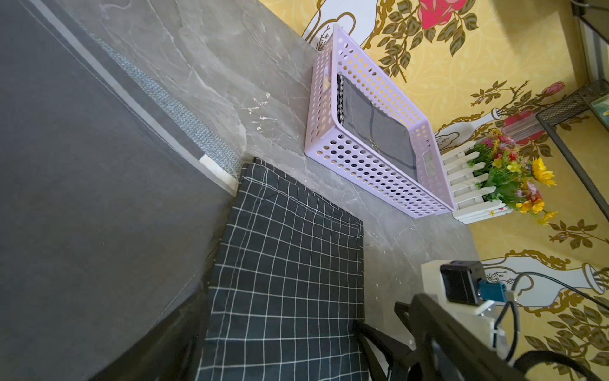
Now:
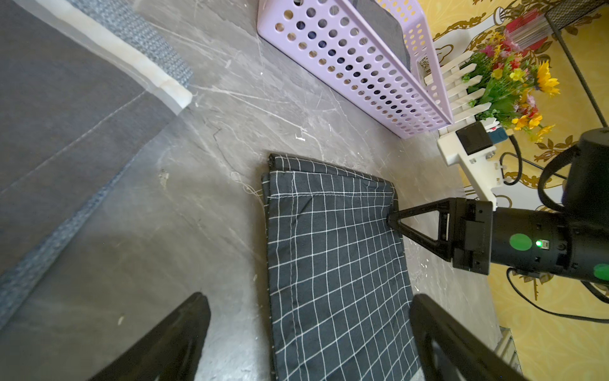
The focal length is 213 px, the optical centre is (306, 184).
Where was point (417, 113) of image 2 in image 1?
[422, 202]
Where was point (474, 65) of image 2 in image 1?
[477, 153]
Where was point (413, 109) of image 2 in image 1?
[418, 199]
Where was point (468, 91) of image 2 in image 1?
[474, 175]
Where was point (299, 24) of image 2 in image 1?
[332, 151]
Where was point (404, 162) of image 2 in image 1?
[415, 239]
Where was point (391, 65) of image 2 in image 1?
[397, 173]
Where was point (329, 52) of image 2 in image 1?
[352, 165]
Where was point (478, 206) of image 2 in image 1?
moved
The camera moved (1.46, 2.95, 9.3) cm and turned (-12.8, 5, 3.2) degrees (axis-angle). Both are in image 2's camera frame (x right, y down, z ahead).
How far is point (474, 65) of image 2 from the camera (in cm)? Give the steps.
In image 1: (477, 153)
Lens distortion: small, but non-square pixels can throw off triangulation
Depth by eye: about 54.0 cm
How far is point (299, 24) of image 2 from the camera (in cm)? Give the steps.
In image 1: (332, 151)
Lens distortion: small, but non-square pixels can throw off triangulation
Depth by eye: about 21.0 cm
